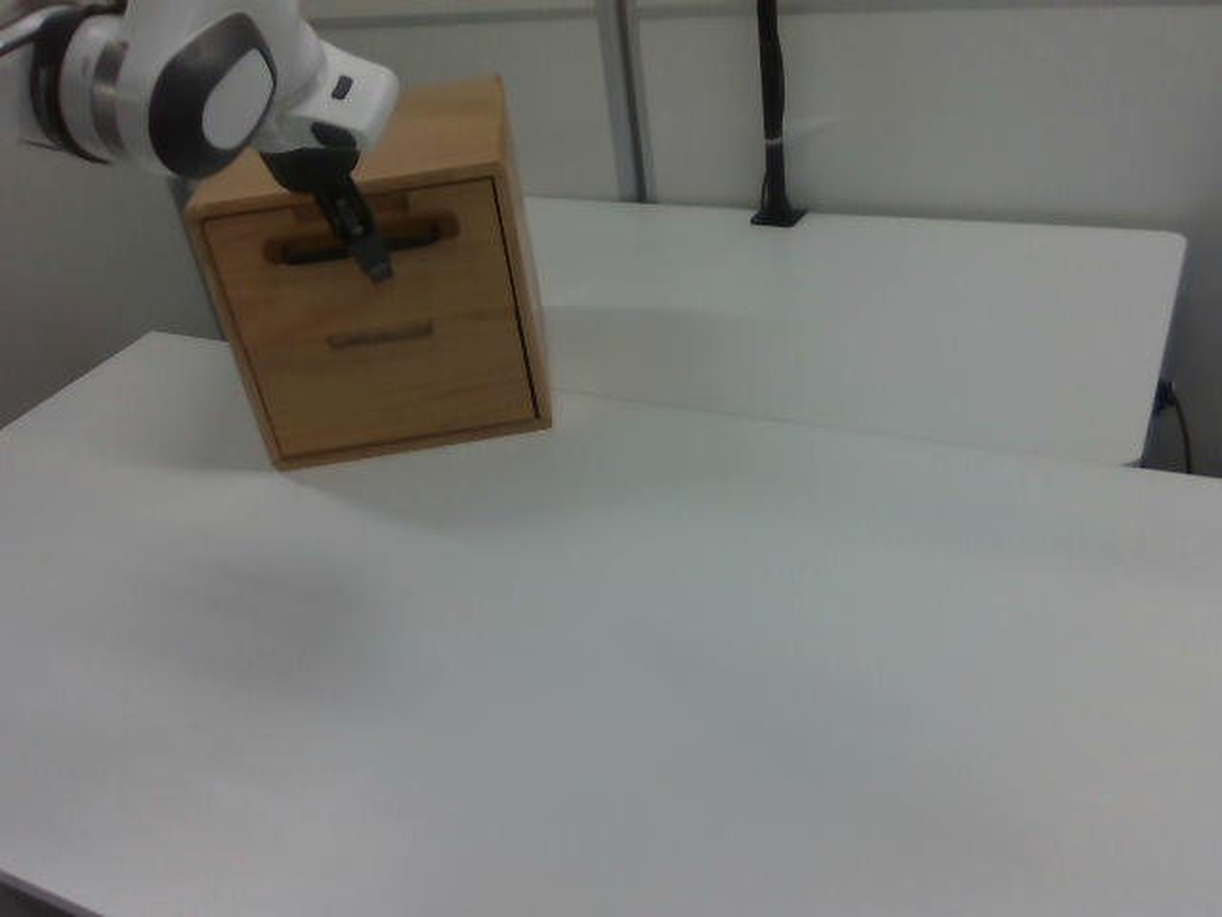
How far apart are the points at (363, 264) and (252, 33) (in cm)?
23.7
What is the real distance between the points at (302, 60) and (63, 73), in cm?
16.0
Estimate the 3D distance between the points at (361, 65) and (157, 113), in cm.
18.4
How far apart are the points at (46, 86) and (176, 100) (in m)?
0.10
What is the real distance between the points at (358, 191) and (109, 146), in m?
0.24
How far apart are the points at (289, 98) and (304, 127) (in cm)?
2.3
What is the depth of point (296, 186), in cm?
91.1
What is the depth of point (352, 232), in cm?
92.6
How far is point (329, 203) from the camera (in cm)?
93.0
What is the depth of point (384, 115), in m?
0.85
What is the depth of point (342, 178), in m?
0.92
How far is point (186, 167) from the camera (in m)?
0.75
